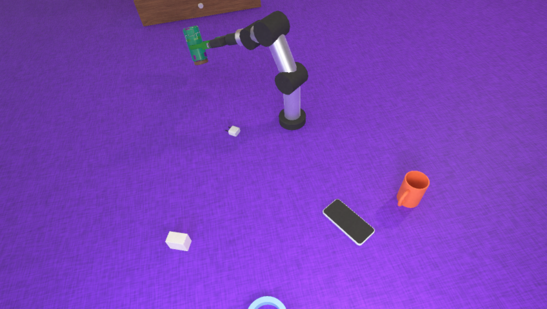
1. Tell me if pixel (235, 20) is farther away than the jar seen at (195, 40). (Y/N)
Y
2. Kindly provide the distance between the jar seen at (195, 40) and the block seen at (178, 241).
0.821 m
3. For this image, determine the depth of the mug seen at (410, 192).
0.875 m
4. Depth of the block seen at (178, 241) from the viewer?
0.853 m
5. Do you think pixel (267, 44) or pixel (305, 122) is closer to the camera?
Pixel (267, 44)
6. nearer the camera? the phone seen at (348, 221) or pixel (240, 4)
The phone seen at (348, 221)
